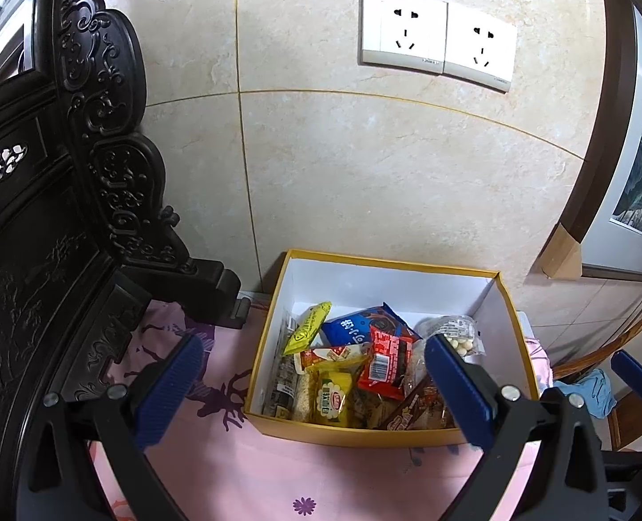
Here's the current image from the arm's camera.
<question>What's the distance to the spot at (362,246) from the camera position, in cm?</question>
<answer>38.5 cm</answer>
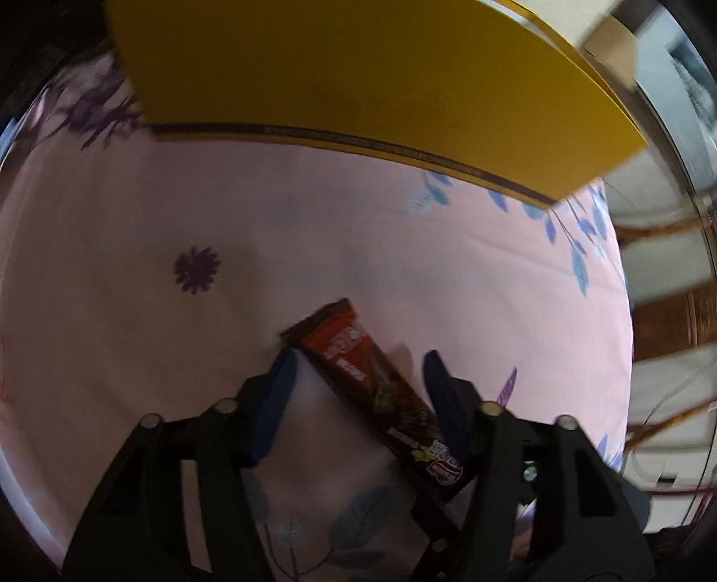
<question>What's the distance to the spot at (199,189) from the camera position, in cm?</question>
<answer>13.4 cm</answer>
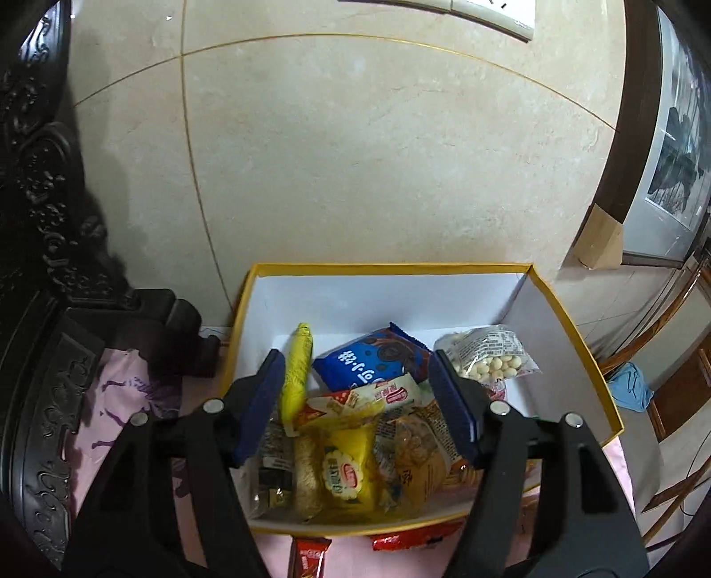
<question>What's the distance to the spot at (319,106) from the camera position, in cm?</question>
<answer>18.4 cm</answer>
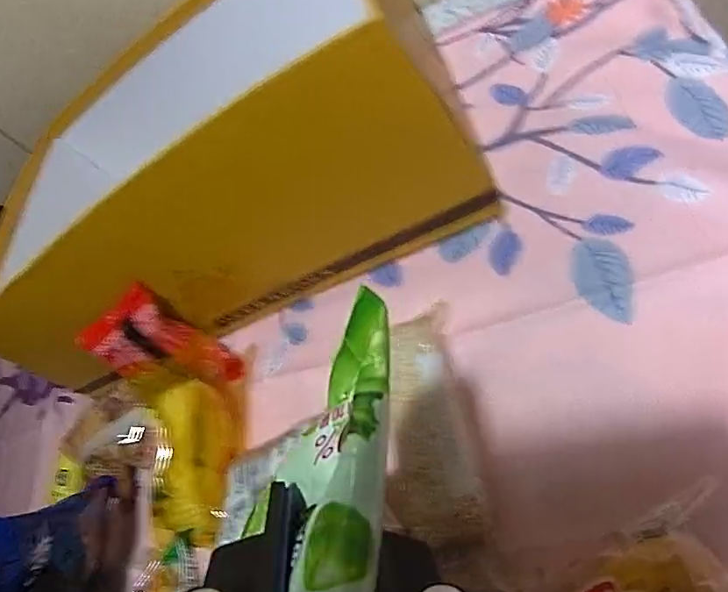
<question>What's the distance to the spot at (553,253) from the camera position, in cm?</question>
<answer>22.7 cm</answer>
